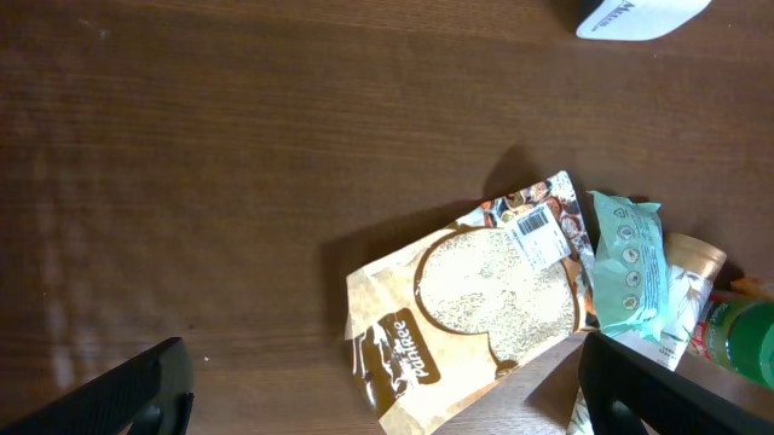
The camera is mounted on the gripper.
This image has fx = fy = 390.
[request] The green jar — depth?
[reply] The distance between the lens and the green jar is 31.5 cm.
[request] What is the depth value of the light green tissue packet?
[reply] From the lens, the light green tissue packet is about 30.3 cm away.
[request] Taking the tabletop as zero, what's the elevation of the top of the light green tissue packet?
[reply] Measured up from the tabletop, the highest point of the light green tissue packet is at 7.0 cm.
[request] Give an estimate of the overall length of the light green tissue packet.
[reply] At full length, the light green tissue packet measures close to 10.8 cm.
